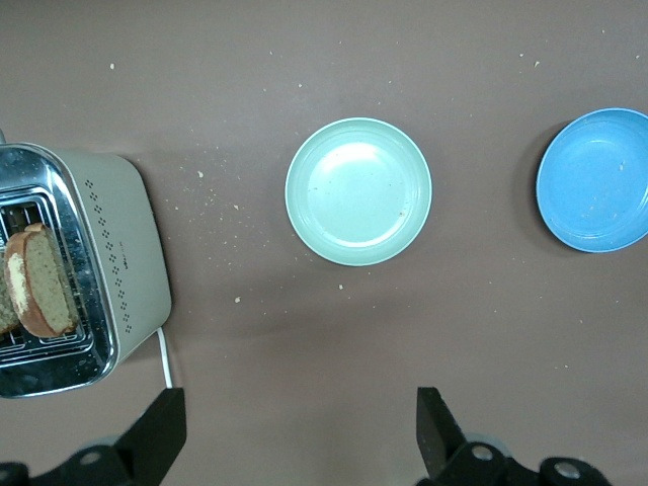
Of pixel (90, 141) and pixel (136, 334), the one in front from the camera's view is pixel (136, 334).
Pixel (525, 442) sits 621 millimeters from the camera.
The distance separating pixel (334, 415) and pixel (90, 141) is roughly 525 millimeters.
